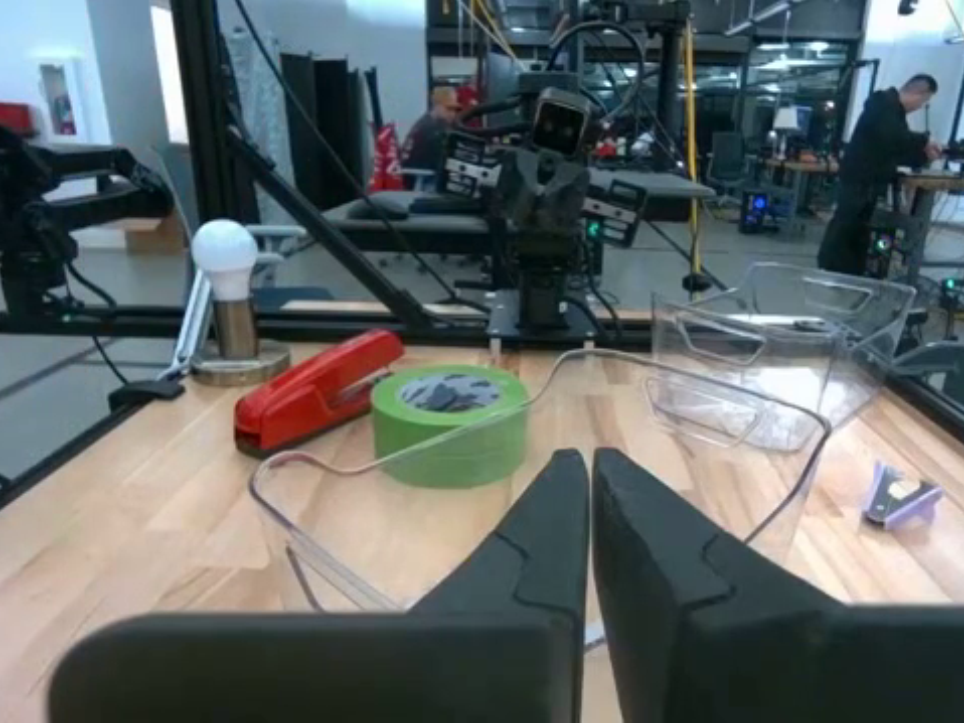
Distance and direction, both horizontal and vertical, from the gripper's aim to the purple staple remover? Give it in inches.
9.0 inches right, then 7.5 inches down
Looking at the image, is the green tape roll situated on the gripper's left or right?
left
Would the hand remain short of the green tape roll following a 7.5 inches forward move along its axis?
yes
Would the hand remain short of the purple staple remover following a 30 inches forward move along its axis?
no
